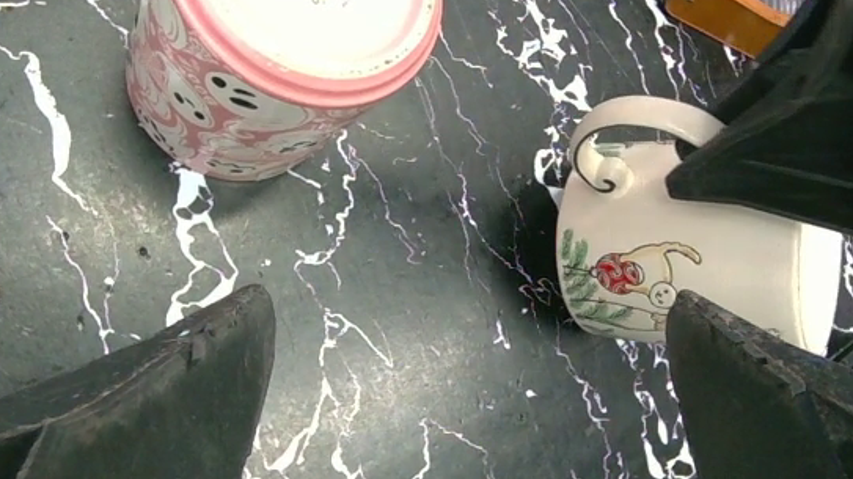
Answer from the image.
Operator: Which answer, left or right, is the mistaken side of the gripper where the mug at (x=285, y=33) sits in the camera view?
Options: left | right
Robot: right
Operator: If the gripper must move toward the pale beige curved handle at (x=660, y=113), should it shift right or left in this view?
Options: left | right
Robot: right
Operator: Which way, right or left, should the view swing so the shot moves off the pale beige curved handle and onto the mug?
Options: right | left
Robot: left
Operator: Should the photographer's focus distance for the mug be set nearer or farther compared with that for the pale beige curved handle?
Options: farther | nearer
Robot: nearer
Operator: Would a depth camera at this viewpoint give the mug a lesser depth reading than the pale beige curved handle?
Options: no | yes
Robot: yes
